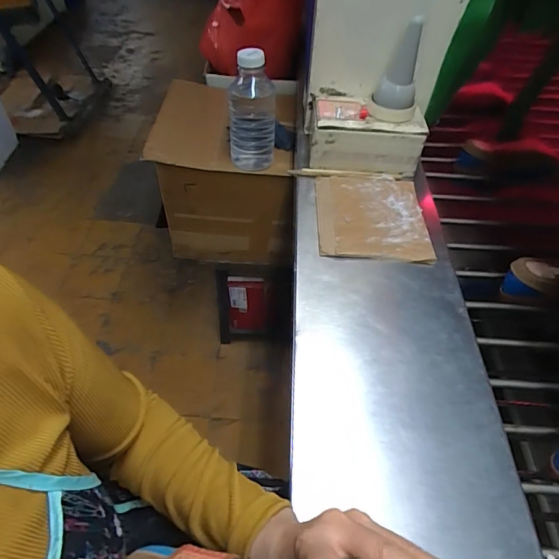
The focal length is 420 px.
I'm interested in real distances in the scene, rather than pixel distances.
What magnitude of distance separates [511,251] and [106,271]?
4.778 feet

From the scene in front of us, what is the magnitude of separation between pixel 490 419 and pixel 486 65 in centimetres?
95.9

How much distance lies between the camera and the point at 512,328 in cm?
62.3

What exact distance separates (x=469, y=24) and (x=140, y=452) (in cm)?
79.2

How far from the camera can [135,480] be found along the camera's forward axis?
37.8cm

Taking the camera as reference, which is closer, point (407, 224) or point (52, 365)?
point (52, 365)

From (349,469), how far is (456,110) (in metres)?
0.924

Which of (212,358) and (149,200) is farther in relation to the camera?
(149,200)

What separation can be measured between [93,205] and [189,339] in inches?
36.62

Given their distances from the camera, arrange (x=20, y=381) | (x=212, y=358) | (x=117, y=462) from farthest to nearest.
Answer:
(x=212, y=358) > (x=117, y=462) > (x=20, y=381)

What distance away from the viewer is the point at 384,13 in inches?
28.73

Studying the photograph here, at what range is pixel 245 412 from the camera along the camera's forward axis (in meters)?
1.280

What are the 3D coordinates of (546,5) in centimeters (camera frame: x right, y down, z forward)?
(40.8, -41.9, 64.8)

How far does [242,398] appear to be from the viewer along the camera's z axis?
131.3cm

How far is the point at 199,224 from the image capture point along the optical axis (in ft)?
3.401

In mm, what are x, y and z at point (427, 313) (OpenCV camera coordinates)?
(198, 46, 567)

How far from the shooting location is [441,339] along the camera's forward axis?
1.780 ft

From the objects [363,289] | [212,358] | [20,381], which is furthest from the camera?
[212,358]

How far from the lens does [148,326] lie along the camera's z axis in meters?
1.499

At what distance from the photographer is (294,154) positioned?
0.908m

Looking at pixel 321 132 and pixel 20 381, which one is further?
pixel 321 132

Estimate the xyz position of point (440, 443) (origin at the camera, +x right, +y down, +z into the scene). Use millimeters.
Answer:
(172, 176, 453)

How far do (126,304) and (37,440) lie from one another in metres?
1.416
